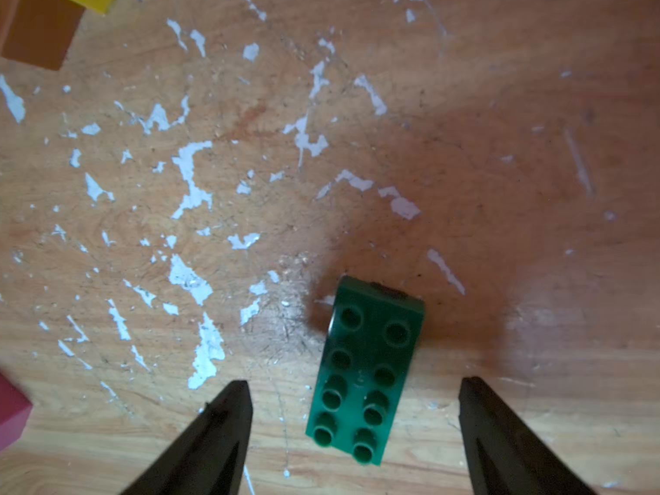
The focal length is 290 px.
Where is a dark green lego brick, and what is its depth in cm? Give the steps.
Location: (376, 316)
Endpoints: (321, 359), (403, 383)
Span in pixels = sqrt((403 - 321)**2 + (383 - 359)**2) = 85 px
Physical span ~ 3.0 cm
Distance from the camera = focal length * physical span / span in pixels = 290 * 3.0 / 85 = 10.2 cm
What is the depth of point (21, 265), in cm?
15.1
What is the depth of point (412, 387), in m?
0.116
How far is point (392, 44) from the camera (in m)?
0.095
